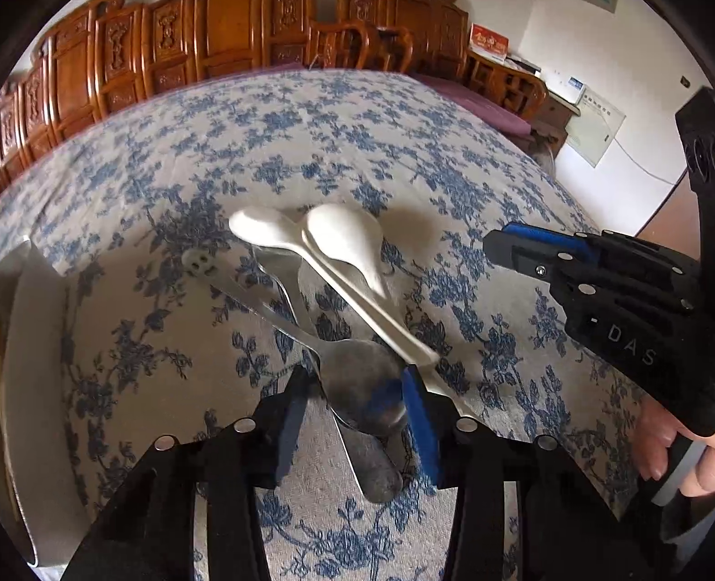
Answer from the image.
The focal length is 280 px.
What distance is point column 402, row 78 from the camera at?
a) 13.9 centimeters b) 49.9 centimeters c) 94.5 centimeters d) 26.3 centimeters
b)
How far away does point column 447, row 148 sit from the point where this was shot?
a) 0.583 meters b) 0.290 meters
b)
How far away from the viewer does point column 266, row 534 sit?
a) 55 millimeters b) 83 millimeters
b)
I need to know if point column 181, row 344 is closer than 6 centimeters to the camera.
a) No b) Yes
a)
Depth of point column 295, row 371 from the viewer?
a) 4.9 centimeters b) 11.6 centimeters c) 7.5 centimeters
b)
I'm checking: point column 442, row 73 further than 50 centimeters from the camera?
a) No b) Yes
b)
